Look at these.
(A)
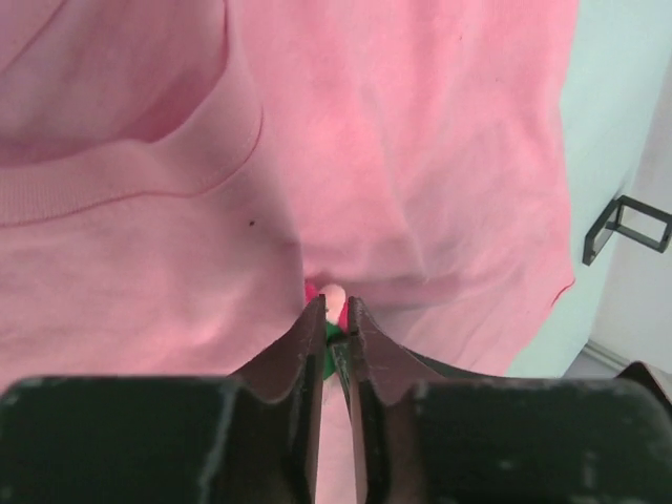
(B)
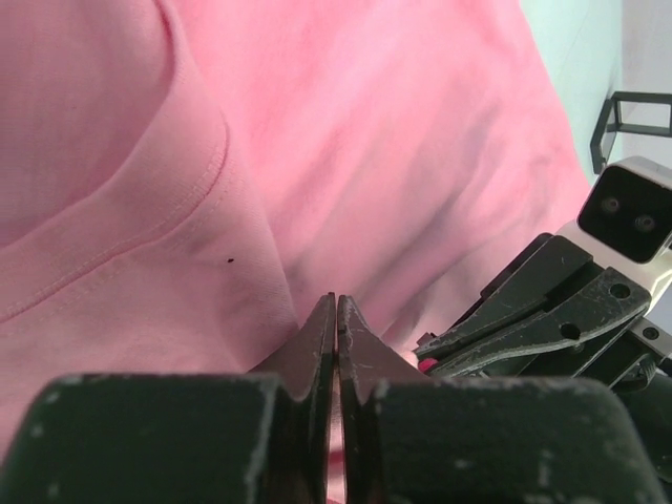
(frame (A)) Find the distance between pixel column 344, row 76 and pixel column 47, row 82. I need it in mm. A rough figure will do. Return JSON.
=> {"result_mm": 92}
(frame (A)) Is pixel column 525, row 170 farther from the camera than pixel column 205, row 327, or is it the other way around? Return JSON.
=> {"result": "pixel column 525, row 170"}
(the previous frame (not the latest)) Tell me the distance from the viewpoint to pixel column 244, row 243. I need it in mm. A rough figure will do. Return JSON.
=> {"result_mm": 147}
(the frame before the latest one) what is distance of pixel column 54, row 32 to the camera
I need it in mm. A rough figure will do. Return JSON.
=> {"result_mm": 88}
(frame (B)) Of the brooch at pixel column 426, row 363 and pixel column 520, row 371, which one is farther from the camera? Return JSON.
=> {"result": "pixel column 520, row 371"}
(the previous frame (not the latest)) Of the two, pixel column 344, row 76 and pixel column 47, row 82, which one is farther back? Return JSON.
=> {"result": "pixel column 344, row 76"}
